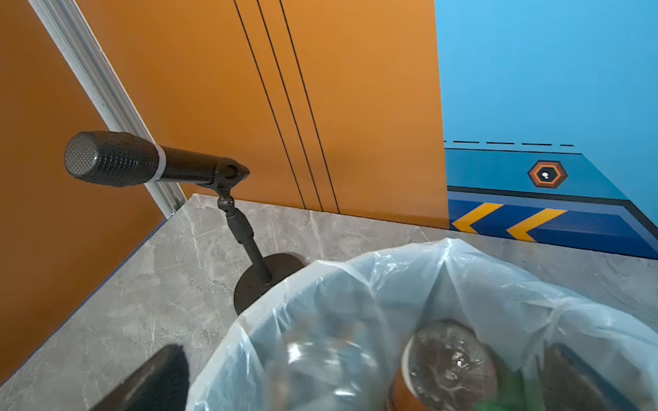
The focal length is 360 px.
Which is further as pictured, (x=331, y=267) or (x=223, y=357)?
(x=331, y=267)

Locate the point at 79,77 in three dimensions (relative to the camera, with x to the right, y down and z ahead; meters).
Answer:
(-0.444, -0.219, 0.669)

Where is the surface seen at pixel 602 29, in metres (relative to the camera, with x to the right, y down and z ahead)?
(0.282, -0.169, 0.326)

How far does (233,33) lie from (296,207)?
32.1 centimetres

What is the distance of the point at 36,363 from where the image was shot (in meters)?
0.611

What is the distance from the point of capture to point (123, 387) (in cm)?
8.8

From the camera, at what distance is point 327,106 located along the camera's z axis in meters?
0.534

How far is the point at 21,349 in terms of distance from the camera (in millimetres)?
675

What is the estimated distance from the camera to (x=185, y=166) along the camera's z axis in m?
0.397

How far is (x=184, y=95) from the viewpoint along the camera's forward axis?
650mm

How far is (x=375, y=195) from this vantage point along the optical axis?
610 millimetres

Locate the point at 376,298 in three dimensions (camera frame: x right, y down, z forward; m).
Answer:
(0.031, 0.053, 0.231)

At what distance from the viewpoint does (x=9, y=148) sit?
611mm

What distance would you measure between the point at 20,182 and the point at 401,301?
0.677m

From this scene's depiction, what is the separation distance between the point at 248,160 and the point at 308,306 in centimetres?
50.0

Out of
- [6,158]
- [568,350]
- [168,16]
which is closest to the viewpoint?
[568,350]

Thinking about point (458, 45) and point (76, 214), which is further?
point (76, 214)

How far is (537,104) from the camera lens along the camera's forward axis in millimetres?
402

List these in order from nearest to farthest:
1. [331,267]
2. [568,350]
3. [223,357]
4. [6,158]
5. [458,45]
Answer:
[568,350], [223,357], [331,267], [458,45], [6,158]

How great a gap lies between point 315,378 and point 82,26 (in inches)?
27.05

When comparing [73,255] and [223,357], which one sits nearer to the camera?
[223,357]

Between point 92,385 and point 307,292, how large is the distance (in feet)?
1.575

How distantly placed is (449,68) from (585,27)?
14.6 centimetres
